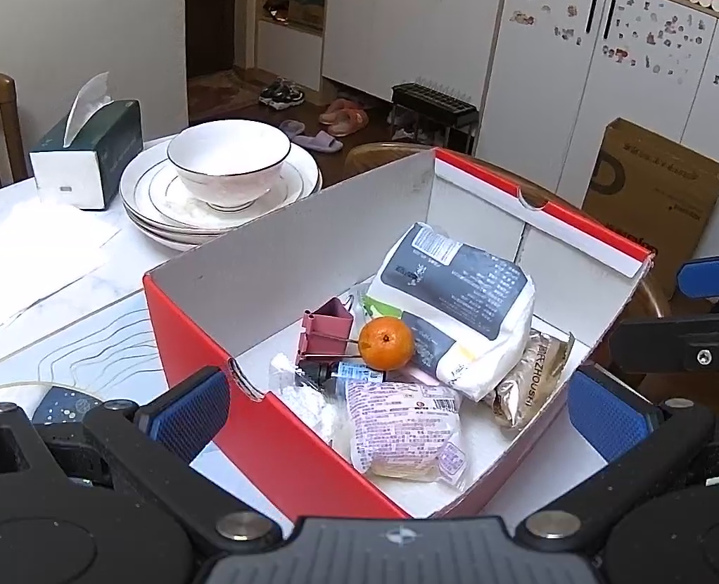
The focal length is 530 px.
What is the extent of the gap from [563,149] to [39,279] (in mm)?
1838

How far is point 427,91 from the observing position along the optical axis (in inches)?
82.77

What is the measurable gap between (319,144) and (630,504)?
93.26 inches

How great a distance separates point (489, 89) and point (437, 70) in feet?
0.869

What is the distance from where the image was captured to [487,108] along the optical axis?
199.5 centimetres

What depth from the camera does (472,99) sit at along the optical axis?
202.1 centimetres

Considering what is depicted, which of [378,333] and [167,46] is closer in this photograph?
[378,333]

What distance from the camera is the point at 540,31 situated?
65.83 inches

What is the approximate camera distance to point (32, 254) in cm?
44.3

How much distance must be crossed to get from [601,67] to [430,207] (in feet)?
4.979

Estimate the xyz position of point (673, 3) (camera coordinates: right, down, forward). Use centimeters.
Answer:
(100.8, -91.8, 128.5)

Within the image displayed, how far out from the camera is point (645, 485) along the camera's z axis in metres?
0.065

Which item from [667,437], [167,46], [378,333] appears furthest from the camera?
[167,46]

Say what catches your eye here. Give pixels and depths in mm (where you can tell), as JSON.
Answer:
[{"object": "tissue box", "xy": [86, 156], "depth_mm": 469}, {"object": "pink snack packet", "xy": [406, 427], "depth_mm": 292}, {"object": "red cardboard box", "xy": [209, 339], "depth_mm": 249}, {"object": "tangerine", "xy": [386, 343], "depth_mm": 336}, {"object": "white bowl", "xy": [228, 163]}, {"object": "pink binder clip", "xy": [326, 328], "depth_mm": 354}]

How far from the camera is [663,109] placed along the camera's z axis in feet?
4.846

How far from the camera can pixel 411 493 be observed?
1.000 ft

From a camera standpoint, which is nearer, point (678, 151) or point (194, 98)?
point (678, 151)

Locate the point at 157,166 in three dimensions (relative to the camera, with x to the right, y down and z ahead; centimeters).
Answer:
(-21.0, -12.5, 50.2)
